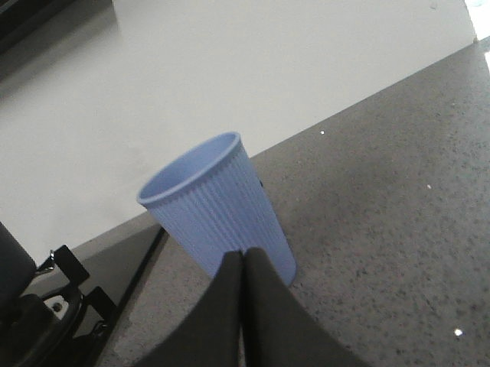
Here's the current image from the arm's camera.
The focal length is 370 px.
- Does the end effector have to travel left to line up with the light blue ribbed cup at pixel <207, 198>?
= yes
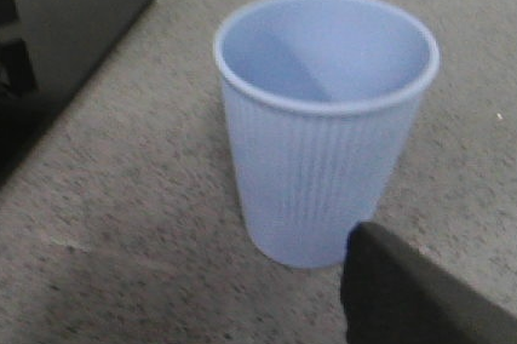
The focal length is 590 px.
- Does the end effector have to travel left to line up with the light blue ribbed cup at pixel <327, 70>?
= no
